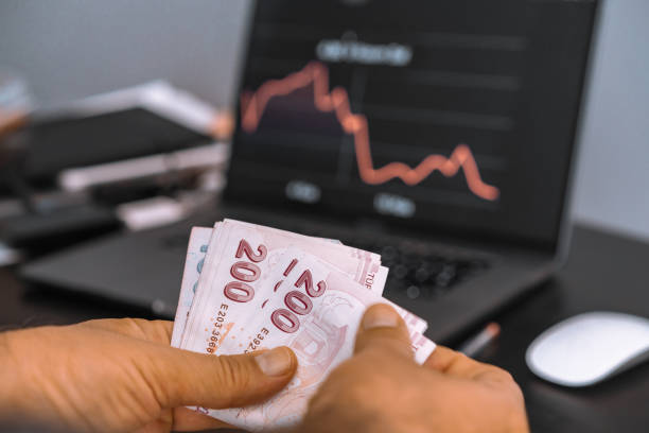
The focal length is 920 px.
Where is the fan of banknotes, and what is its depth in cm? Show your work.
Pixel: (280, 307)
Opposite edges: (180, 290), (433, 343)
Size in pixels = sqrt((433 - 180)**2 + (343 - 290)**2) = 258 px
Actual size ~ 12.5 cm
Distance = focal length * actual size / size in pixels = 920 * 12.5 / 258 = 44.6 cm
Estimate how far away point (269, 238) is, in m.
0.446
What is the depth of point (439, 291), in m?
0.625
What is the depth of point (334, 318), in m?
0.436
